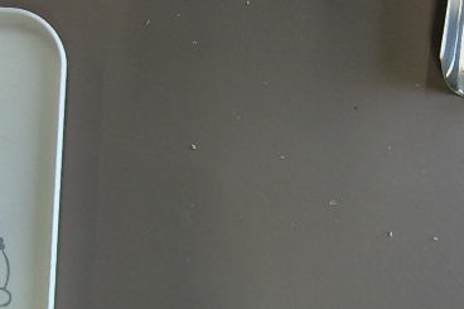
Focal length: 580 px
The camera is 37.5 centimetres above the table.
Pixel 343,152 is 0.0 centimetres above the table.
